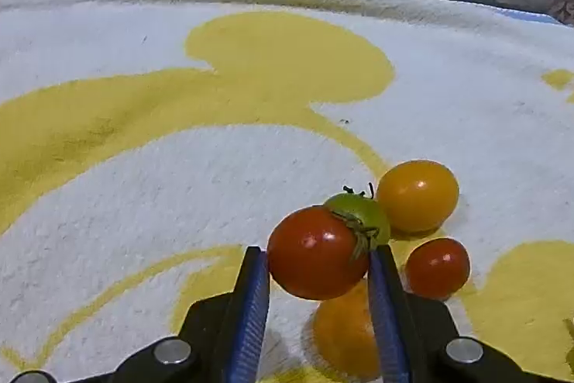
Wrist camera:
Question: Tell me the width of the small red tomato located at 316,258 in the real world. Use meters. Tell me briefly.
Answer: 0.024 m, roughly.

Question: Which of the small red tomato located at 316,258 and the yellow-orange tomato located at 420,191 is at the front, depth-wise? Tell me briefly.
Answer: Should be the small red tomato.

